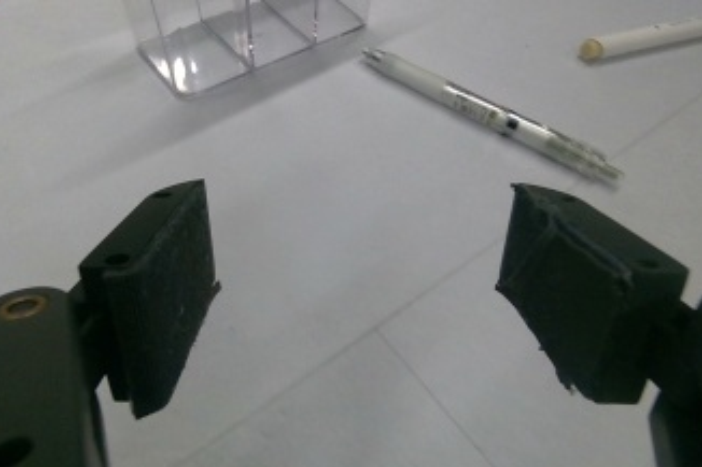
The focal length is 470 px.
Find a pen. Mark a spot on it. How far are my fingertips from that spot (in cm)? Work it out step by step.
Where the fingertips would meet: pixel (348, 238), depth ≈ 10.8 cm
Pen: pixel (489, 110), depth ≈ 23.3 cm
Ahead = object depth − fingertip depth = 23.3 − 10.8 = 12.5 cm
Right of the fingertips ≈ 7.7 cm
Down from the fingertips ≈ -7.0 cm
Distance = √(ahead² + right² + down²) = √(12.5² + 7.7² + (-7.0)²) = 16.3 cm
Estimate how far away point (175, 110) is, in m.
0.234
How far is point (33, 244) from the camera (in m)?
0.188
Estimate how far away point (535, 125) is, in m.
0.227
